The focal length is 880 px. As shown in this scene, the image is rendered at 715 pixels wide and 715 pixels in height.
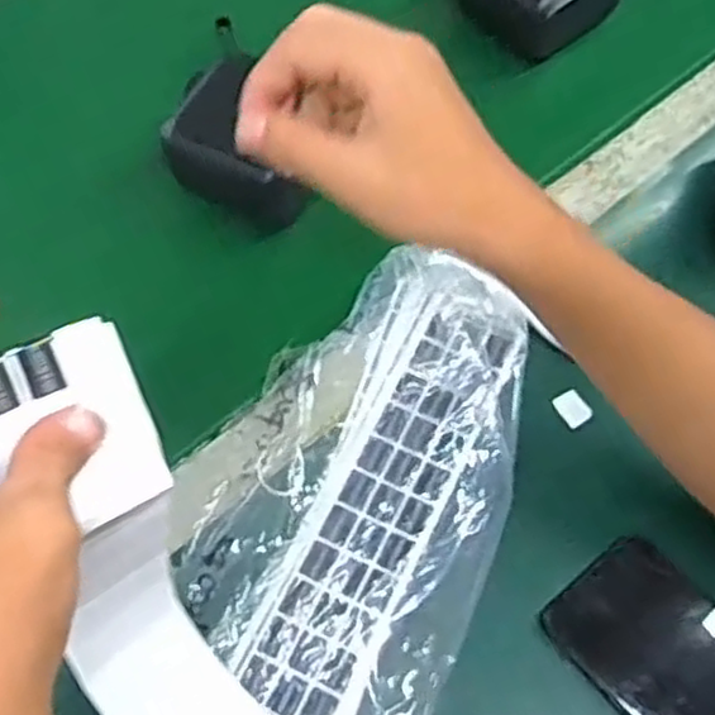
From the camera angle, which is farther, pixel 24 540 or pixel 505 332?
pixel 505 332

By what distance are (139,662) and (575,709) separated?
0.214 metres

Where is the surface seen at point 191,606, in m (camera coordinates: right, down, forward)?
(-0.085, 0.128, 0.439)

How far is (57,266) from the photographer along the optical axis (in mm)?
821

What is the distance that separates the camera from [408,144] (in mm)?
361

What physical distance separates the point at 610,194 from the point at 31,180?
49.9 centimetres

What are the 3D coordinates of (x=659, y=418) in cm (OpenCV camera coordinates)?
(13.8, 2.8, 40.6)

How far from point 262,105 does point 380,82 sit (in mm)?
52

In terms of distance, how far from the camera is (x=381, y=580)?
44.2 cm

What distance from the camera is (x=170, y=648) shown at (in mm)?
407

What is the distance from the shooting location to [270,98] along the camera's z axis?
0.379m

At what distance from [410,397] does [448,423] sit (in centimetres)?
2.6

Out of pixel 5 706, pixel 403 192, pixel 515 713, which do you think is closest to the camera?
pixel 5 706

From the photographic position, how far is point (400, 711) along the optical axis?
0.413 metres

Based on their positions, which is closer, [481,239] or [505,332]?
[481,239]

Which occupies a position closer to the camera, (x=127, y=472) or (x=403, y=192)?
(x=127, y=472)

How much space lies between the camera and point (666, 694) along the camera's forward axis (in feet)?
1.411

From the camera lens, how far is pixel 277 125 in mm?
374

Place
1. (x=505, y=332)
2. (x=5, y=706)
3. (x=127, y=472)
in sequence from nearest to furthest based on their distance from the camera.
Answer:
(x=5, y=706) < (x=127, y=472) < (x=505, y=332)

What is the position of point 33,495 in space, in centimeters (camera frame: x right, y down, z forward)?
(-9.8, 4.2, 26.0)

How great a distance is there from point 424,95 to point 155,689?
0.290 metres

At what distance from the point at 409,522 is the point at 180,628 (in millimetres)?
129

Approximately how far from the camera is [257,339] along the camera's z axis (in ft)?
2.128
